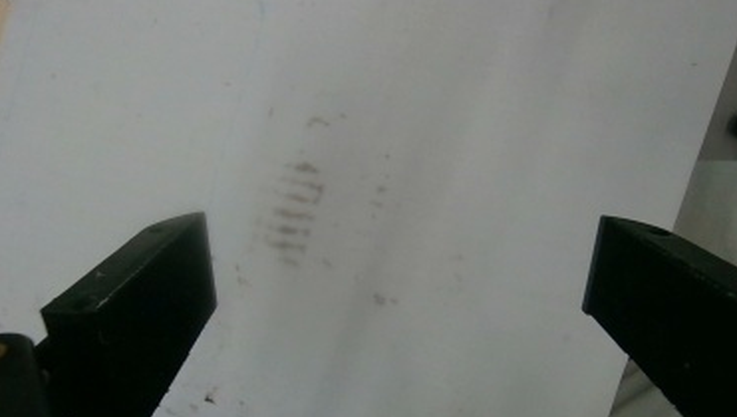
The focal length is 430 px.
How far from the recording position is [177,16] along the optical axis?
31.8cm

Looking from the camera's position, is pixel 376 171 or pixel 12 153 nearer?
pixel 376 171

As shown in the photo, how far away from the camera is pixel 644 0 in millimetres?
285

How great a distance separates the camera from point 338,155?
301 millimetres

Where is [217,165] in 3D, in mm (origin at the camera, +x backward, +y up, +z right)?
(-310, 31, -109)

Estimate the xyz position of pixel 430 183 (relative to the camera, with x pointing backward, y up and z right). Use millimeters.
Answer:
(-294, 17, 41)

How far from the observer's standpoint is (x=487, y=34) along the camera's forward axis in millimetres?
294

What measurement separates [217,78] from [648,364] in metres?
0.309

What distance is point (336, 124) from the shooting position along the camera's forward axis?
0.302m

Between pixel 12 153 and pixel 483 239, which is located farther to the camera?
pixel 12 153

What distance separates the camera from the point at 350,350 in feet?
0.967

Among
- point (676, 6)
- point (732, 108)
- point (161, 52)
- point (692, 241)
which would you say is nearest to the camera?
point (676, 6)

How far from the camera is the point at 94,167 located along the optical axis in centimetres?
32.0

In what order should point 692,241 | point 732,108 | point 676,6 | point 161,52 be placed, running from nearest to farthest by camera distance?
1. point 676,6
2. point 161,52
3. point 692,241
4. point 732,108

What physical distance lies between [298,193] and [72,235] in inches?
7.11

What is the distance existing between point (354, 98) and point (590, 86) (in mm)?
156

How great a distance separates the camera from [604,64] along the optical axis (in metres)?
0.286

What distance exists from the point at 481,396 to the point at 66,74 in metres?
0.385

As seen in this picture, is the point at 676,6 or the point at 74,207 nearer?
the point at 676,6

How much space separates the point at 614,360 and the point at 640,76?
0.184 meters

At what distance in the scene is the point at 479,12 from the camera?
295mm

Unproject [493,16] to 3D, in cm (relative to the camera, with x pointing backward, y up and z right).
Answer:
(-29.4, 12.9, 8.4)

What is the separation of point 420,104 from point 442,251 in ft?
0.331
